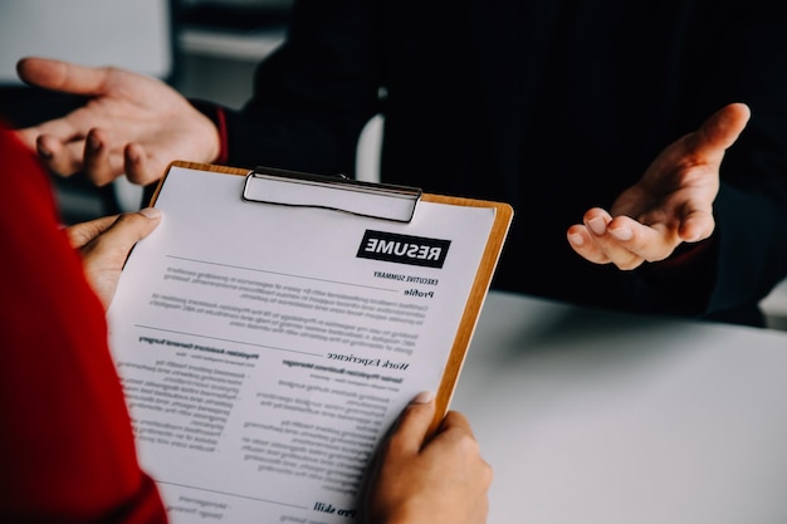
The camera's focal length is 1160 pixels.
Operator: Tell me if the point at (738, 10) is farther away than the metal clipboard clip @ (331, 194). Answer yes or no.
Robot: yes
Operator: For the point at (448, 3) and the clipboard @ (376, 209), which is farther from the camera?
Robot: the point at (448, 3)
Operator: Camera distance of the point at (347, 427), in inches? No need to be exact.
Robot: 27 inches
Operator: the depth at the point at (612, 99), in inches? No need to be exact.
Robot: 41 inches
